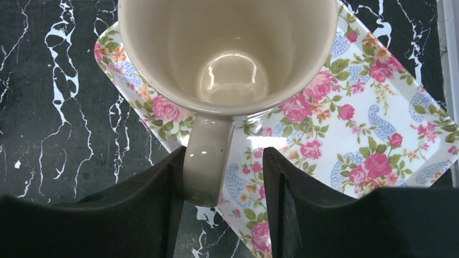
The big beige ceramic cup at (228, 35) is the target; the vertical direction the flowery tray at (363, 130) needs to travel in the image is up.
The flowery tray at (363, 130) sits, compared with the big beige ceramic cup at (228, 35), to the right in the photo.
